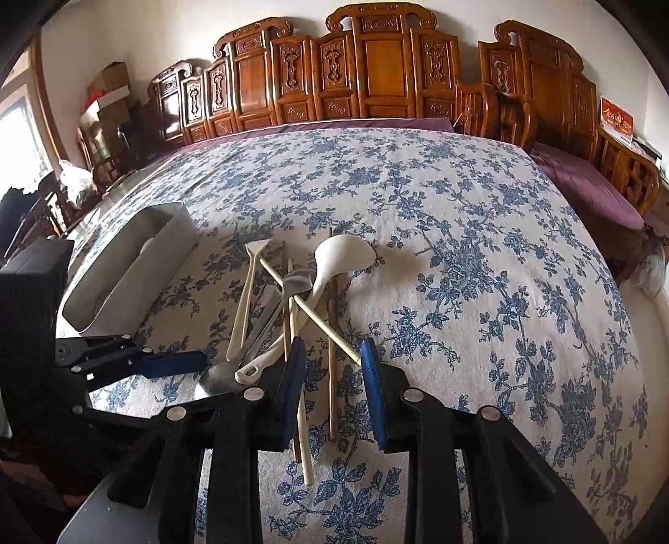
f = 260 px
For the log: distance between the surface at <144, 260> and the brown chopstick at <333, 377>? Measure in inches. Round it.
About 9 inches.
Measure the surface at <375, 247> to the pale chopstick at <303, 427>, straight line. Measure in inches. Round it.
About 7 inches.
I'm wondering how far the surface at <205, 362> is from the surface at <260, 105>. Measure in inches. Round it.
About 56 inches.
Guess how far the brown chopstick at <333, 377> is from the lens. Measure in inches. Round it.
About 7 inches.
Which is the closer of the two, the pale chopstick at <303, 427> or the surface at <144, 260>?
The pale chopstick at <303, 427>.
Which is further into the scene, the surface at <420, 69> or the surface at <275, 67>?
The surface at <275, 67>.
Range to the surface at <296, 191>? Measure in inches. Round it.
About 14 inches.
Check which of the surface at <205, 362> and the surface at <375, 247> is farther from the camera.
The surface at <375, 247>.
